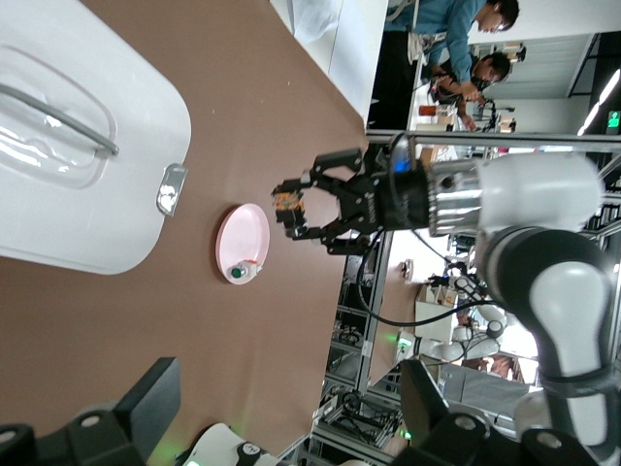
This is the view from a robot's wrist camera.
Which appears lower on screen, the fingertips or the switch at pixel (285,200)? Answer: the fingertips
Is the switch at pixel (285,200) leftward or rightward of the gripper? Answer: left
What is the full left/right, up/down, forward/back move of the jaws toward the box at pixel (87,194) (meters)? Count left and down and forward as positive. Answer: (0.216, -0.086, 0.218)
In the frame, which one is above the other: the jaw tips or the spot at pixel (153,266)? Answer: the spot at pixel (153,266)
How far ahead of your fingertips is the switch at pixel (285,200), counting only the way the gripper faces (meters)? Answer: 0.401
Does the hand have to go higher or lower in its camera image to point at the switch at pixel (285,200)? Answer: up
